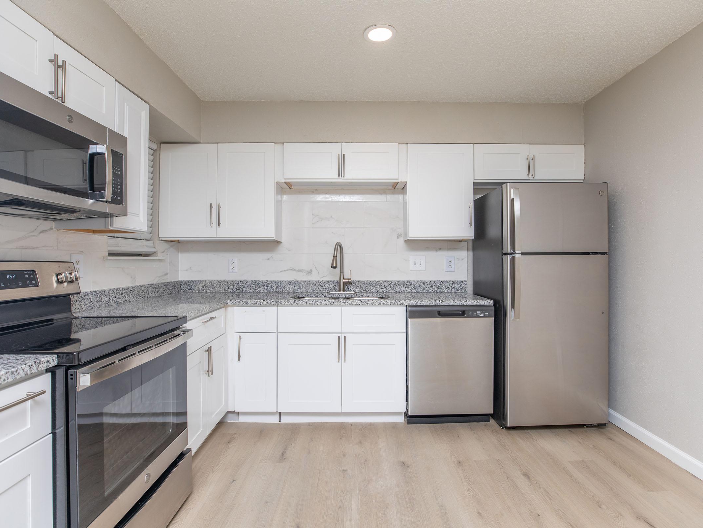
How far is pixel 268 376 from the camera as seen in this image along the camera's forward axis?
270 cm

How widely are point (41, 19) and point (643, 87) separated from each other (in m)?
3.06

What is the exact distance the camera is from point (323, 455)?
2272 millimetres

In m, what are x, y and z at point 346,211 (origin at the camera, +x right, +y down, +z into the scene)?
(-0.04, -0.43, 3.22)

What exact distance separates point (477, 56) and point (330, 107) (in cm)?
111

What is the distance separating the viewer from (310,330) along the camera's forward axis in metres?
2.68

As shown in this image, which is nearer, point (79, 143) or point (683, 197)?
point (79, 143)

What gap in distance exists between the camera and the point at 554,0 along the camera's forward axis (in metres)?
1.78

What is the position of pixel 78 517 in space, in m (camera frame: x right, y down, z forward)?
(-0.77, 0.72, 1.14)

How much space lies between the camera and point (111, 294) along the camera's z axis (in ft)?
7.76

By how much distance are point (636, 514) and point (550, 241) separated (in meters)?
1.47

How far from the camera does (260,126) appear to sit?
296 cm

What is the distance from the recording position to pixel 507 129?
9.62 ft

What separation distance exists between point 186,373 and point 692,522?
2.36 metres

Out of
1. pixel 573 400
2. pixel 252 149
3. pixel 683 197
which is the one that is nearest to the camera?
pixel 683 197

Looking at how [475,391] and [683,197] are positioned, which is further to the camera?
[475,391]

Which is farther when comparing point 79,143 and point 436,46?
point 436,46

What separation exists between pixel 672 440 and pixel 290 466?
2.13m

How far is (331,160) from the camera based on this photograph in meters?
2.92

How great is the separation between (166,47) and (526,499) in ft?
9.86

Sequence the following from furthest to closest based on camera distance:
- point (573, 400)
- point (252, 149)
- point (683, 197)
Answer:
point (252, 149), point (573, 400), point (683, 197)

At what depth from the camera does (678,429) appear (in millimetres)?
2086

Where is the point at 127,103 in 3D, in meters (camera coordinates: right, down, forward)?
(-1.13, -0.81, 2.03)
